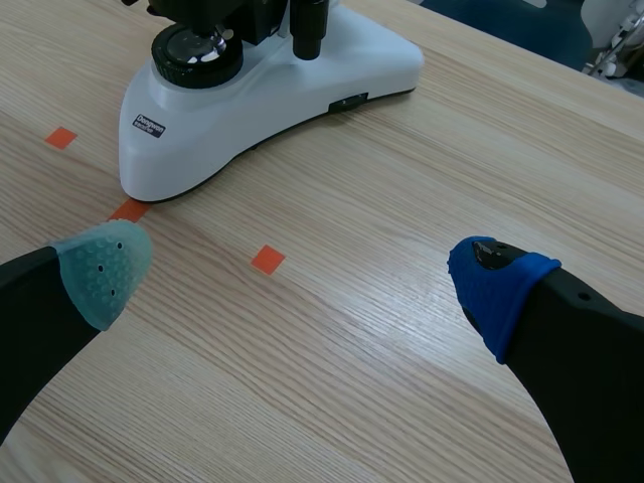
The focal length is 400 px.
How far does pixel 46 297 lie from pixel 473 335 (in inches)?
10.87

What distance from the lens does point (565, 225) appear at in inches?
13.74

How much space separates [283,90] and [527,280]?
10.84 inches

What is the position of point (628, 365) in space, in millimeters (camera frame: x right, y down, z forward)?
(49, 21, 64)

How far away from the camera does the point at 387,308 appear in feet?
0.973

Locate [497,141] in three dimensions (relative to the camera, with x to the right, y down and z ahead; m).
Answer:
(0.169, -0.098, 0.390)

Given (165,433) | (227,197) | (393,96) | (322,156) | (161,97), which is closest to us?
(165,433)

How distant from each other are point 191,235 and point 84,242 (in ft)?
0.733

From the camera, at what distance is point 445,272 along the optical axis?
31.5cm

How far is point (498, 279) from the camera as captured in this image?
96 mm

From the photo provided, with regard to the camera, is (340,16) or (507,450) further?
(340,16)

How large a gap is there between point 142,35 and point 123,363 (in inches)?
13.37

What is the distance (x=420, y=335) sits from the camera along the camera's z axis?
11.39 inches

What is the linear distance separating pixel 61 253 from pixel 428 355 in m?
0.250

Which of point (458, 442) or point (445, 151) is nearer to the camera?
point (458, 442)

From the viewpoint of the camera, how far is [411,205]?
34.3 centimetres

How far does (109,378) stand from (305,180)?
0.208 meters

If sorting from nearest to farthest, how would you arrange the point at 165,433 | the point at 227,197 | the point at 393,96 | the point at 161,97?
1. the point at 165,433
2. the point at 161,97
3. the point at 227,197
4. the point at 393,96

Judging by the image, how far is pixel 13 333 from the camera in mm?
75

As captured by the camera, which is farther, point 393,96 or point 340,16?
point 393,96

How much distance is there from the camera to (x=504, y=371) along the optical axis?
28.3 cm

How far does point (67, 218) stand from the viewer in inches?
11.97

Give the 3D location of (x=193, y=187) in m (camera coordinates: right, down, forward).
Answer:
(-0.108, -0.042, 0.317)
